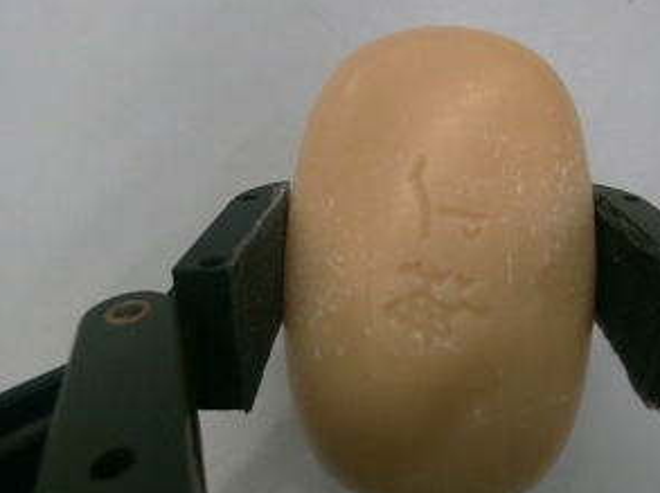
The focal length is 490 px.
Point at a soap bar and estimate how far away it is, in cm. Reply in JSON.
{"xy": [440, 280], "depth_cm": 8.1}
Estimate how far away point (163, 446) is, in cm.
5.0
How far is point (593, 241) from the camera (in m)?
0.10
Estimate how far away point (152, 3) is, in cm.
14.7
